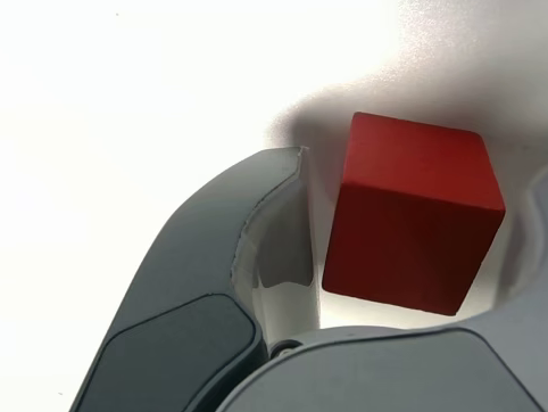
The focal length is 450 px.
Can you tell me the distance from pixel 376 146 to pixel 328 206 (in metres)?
0.043

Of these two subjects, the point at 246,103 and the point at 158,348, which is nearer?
the point at 158,348

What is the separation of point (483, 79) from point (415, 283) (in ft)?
0.197

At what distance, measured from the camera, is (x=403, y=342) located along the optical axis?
60 mm

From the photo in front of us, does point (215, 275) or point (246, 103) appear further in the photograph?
point (246, 103)

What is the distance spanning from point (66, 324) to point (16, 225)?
0.220 ft

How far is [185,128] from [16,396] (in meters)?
0.261

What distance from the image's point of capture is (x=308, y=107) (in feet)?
0.449

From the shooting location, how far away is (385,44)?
120 millimetres

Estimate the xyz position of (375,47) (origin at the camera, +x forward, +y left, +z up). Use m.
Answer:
(0.121, -0.029, 0.044)

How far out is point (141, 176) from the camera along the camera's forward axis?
16.9 cm

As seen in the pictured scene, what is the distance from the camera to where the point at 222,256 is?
0.276 ft

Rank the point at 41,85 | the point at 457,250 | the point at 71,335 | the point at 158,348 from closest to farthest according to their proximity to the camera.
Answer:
1. the point at 158,348
2. the point at 457,250
3. the point at 41,85
4. the point at 71,335

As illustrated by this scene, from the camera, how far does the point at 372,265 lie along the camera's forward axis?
114 mm

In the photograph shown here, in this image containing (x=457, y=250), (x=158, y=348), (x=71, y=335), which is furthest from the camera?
(x=71, y=335)

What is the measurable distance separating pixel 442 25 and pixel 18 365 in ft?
0.978

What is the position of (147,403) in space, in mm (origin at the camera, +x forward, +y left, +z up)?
(63, 17, -27)

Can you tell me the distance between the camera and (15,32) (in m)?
0.145

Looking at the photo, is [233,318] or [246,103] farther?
[246,103]

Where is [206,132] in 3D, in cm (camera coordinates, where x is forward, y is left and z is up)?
(15.1, 2.3, 2.5)

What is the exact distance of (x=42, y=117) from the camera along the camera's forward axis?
16.3cm

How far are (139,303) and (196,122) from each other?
0.084 m

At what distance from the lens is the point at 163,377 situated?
0.066m
